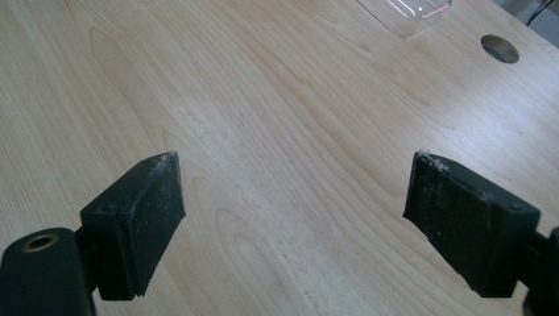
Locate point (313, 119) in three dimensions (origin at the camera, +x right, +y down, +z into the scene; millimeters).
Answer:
(30, -34, 250)

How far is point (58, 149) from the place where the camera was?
201 mm

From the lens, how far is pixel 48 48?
0.784 feet

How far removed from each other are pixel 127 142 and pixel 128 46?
0.100 meters

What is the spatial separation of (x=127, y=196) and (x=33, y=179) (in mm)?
173

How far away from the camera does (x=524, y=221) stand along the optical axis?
6.5 centimetres

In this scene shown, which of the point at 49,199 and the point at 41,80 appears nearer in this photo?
the point at 49,199

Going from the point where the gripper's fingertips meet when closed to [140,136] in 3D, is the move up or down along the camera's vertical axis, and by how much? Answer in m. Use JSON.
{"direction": "up", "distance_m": 0.023}

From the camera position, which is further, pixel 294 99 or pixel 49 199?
pixel 294 99

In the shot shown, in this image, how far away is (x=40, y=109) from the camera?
212mm

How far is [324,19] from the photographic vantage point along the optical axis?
319 millimetres

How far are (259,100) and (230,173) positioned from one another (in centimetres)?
7.3

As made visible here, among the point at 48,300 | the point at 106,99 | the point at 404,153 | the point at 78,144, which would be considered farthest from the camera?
the point at 404,153

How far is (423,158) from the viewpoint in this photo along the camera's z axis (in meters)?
0.091

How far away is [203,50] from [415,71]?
22.0 cm

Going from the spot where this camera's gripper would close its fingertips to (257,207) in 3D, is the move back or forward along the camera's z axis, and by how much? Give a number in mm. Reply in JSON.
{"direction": "forward", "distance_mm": 93}

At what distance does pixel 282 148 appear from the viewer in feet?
0.758

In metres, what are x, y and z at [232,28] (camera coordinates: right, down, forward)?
(-0.046, -0.130, 0.287)

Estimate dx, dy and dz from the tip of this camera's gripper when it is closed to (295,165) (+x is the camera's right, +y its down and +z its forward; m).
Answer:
(0.005, -0.001, 0.114)

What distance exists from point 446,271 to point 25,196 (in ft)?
0.964

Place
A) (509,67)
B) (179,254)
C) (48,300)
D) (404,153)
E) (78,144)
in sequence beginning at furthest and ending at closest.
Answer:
(509,67), (404,153), (78,144), (179,254), (48,300)

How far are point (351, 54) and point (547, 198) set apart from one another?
0.227m

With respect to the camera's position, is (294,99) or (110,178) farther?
(294,99)

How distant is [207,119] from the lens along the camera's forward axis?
0.231 meters

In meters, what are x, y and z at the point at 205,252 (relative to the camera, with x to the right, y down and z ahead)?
(-0.048, 0.061, 0.185)

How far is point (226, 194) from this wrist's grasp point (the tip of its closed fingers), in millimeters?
106

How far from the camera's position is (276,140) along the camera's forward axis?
0.233 metres
